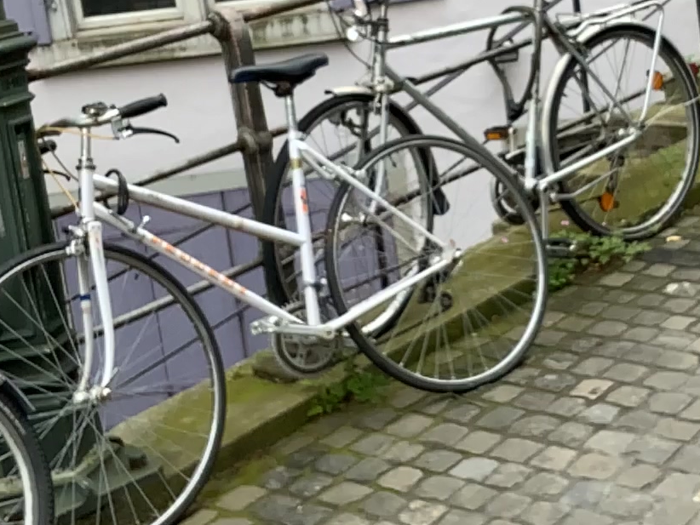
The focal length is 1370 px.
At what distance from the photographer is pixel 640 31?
407 centimetres

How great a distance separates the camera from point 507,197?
4.05m

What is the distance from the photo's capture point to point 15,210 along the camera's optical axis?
9.72 feet

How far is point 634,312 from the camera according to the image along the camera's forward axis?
375 cm

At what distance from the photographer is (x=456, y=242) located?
3665mm

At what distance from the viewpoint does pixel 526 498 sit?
2.92 m

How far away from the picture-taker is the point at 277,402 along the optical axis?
3.52m

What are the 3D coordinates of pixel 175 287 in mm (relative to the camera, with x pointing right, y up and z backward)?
(-395, -54, -3195)

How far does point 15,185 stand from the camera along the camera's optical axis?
2.96 m

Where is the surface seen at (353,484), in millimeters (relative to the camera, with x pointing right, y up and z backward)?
(12, -491, -3115)

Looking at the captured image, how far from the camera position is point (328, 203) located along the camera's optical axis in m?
3.40

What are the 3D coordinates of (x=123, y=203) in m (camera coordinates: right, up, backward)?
(-0.50, 0.13, -3.11)
